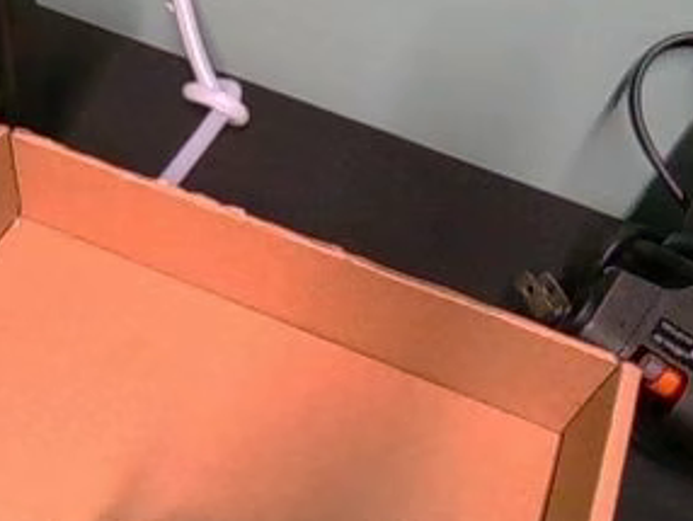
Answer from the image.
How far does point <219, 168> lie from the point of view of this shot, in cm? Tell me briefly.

About 34.7 centimeters from the camera.

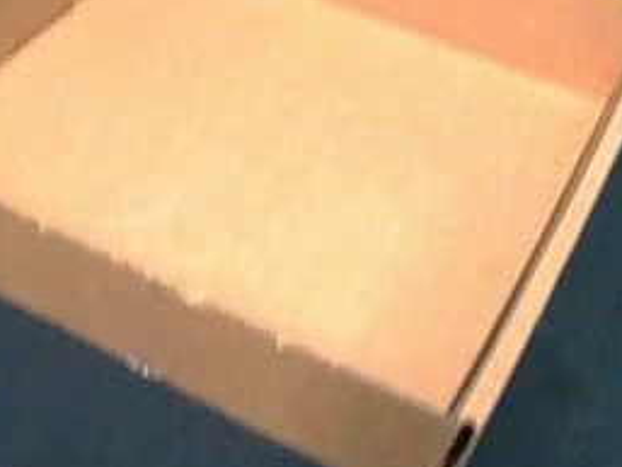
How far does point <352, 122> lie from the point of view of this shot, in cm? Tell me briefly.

About 34.0 centimeters from the camera.

